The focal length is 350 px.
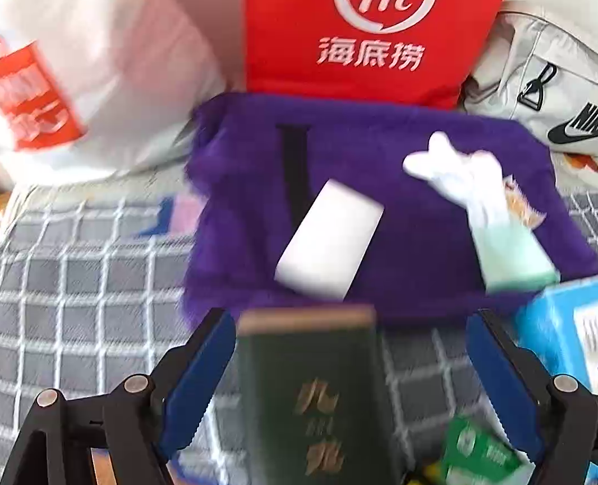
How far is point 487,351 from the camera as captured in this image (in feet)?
0.290

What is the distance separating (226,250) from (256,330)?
0.067m

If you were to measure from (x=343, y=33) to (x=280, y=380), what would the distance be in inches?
10.30

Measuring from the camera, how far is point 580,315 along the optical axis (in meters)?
0.189

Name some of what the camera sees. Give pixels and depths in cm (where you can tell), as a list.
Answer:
- grey Nike bag (564, 96): 28.4 cm
- white sponge block (329, 247): 23.2 cm
- grey checked cover (76, 281): 24.0 cm
- purple fluffy cloth (390, 219)
- dark green book-like box (317, 415): 15.7 cm
- white plastic bag (76, 57): 15.3 cm

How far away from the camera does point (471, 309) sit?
21.6cm

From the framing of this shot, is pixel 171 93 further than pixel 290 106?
No

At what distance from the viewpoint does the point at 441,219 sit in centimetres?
28.7

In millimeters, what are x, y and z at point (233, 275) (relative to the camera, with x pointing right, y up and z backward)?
(-42, -21, -218)

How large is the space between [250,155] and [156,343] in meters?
0.166

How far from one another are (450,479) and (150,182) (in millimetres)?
325

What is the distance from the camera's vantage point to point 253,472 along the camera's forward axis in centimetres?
14.4

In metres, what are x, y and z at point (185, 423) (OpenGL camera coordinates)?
(-0.030, -0.046, -0.077)

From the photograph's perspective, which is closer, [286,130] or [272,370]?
[272,370]

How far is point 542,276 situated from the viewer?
0.223 meters

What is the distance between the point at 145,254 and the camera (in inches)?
10.13

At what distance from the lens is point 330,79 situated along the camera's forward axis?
0.293m
